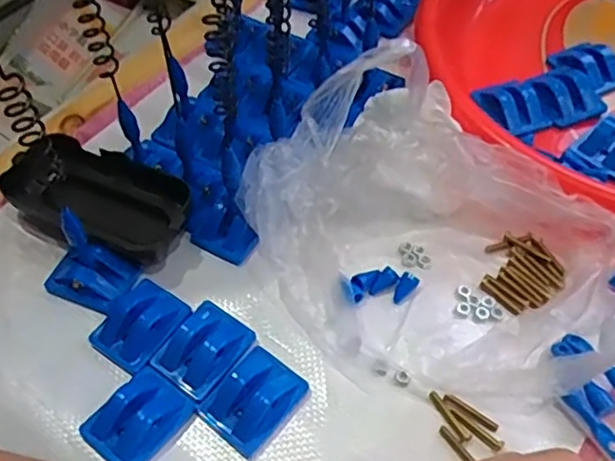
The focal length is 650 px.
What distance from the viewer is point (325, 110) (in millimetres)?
337

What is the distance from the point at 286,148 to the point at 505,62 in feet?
0.632

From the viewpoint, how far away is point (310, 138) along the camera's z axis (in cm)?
34.1

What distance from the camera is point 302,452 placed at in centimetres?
29.9

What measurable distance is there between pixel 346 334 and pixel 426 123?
12.9 cm

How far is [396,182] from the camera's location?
13.83 inches

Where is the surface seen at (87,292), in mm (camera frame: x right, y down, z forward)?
(-116, 33, 338)

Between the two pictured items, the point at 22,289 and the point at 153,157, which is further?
the point at 153,157

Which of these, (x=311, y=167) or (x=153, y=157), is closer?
(x=311, y=167)

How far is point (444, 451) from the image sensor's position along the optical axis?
0.293 meters

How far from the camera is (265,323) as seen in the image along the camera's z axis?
13.21 inches

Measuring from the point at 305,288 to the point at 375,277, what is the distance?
0.042m

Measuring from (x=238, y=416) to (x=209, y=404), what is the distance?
0.016m

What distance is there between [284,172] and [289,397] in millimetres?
111

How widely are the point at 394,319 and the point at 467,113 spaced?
134 millimetres

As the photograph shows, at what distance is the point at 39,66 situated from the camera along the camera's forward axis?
1129 mm

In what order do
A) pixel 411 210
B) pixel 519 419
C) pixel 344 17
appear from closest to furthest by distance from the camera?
pixel 519 419
pixel 411 210
pixel 344 17

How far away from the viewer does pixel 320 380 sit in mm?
317

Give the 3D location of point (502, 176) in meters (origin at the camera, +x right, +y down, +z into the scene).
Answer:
(0.097, -0.027, 0.330)

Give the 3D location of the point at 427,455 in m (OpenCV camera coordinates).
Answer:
(0.053, 0.099, 0.293)

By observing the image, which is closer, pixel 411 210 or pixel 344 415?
pixel 344 415

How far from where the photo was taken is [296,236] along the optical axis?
327mm

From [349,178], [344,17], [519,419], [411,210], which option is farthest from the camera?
[344,17]
